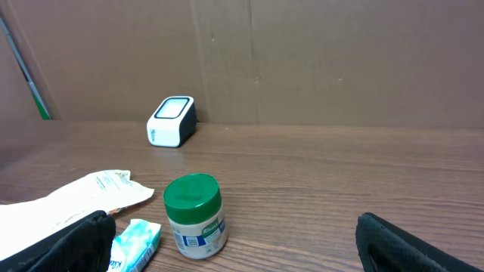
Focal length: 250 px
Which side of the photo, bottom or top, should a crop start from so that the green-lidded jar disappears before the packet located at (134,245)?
top
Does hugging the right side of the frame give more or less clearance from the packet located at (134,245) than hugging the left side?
more
